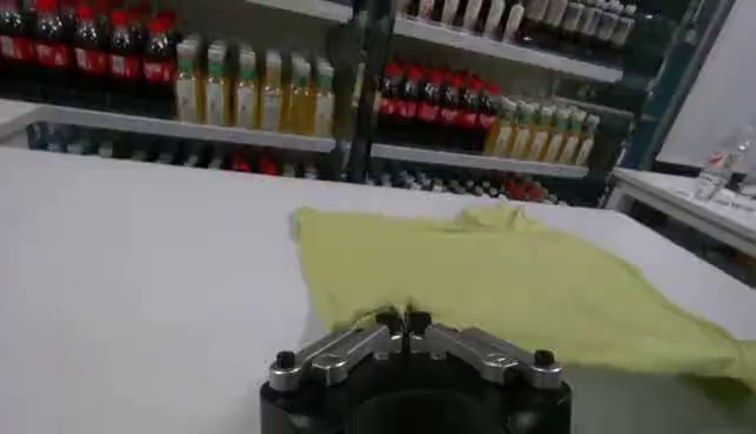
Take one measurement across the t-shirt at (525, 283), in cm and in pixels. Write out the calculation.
Actual span ≈ 54.0 cm
Edge pixels: (300, 248), (689, 310)
Apparent span = √((689 - 300)² + (310 - 248)²) = 394 px
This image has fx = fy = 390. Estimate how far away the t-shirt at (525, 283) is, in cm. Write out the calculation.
Depth = focal length × actual span / apparent span = 390 × 54.0 / 394 = 53.5 cm
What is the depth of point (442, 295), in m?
0.455
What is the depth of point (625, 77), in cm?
137.7
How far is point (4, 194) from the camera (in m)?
0.453
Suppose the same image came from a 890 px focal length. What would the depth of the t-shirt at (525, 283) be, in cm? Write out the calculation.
Depth = focal length × actual span / apparent span = 890 × 54.0 / 394 = 122.0 cm
